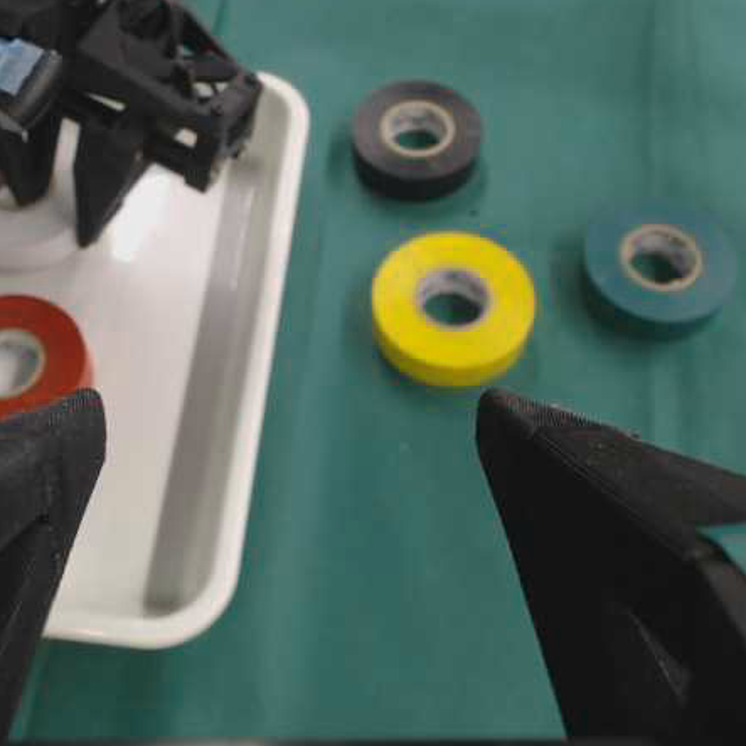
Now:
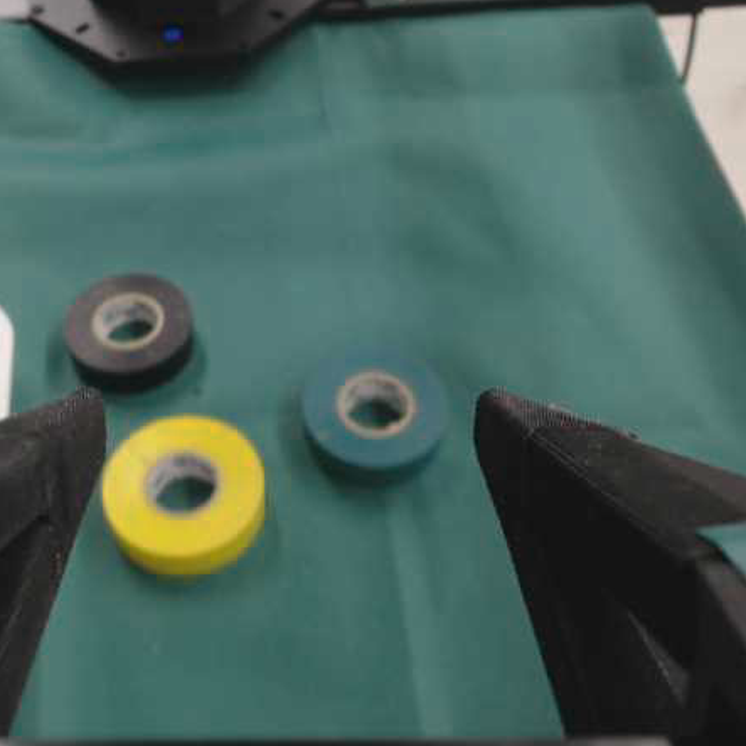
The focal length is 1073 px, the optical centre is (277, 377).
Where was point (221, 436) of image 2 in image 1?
[495, 261]
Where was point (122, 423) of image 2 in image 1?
[399, 229]
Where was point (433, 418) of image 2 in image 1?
[718, 283]
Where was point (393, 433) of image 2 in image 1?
[673, 290]
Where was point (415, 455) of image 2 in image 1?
[691, 316]
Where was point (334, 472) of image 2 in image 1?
[603, 317]
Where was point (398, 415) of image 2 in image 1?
[680, 272]
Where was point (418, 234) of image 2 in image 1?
[728, 92]
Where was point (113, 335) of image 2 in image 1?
[399, 141]
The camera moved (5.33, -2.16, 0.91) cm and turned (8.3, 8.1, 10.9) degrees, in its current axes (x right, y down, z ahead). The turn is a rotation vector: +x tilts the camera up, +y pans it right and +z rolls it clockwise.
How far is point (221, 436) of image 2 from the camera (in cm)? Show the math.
Same point in image 1: (495, 261)
Lens distortion: small
With the camera's turn undone = (495, 261) rotated by (-8.3, -8.1, -10.9) degrees = (330, 393)
Disparity in x = 330 − 221 = 109 px
Pixels from centre = 330 − 277 = 53 px
Depth = (focal length × move right − pixels from centre × move ahead) / disparity = (1073 × 5.33 − 53 × 0.91) / 109 = (5719.09 − 48.23) / 109 = 5670.86 / 109 = 52.0 cm
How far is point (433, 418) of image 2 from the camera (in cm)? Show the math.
Same point in image 1: (718, 283)
Lens distortion: small
With the camera's turn undone = (718, 283) rotated by (-8.3, -8.1, -10.9) degrees = (538, 375)
Disparity in x = 538 − 433 = 105 px
Pixels from centre = 538 − 277 = 261 px
Depth = (focal length × move right − pixels from centre × move ahead) / disparity = (1073 × 5.33 − 261 × 0.91) / 105 = (5719.09 − 237.51) / 105 = 5481.58 / 105 = 52.2 cm
